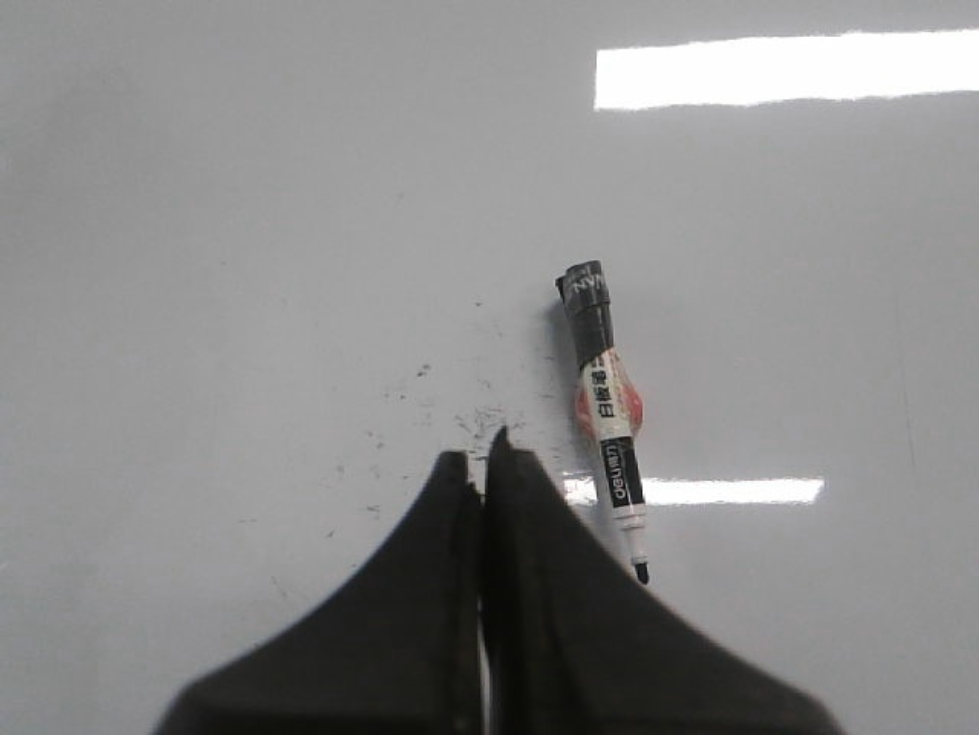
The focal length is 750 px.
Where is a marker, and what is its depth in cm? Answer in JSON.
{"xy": [606, 398], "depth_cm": 31.9}
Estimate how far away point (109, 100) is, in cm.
39.8
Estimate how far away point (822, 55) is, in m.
0.38
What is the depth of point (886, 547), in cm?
32.3
